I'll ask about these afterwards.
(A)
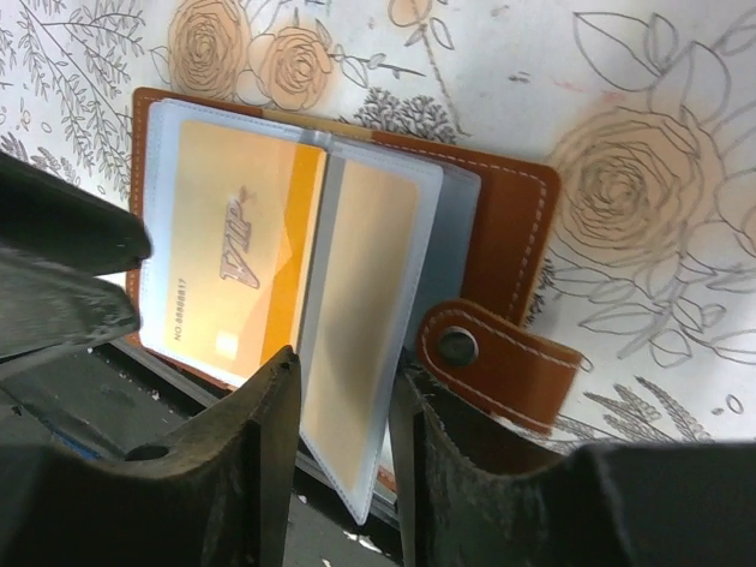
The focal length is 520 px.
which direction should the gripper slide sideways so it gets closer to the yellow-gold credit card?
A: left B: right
A: left

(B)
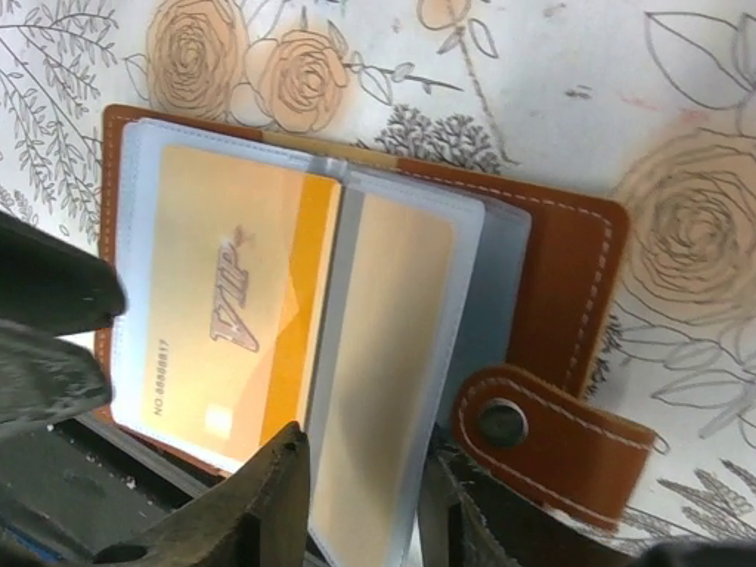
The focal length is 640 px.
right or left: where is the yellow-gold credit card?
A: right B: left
B: left

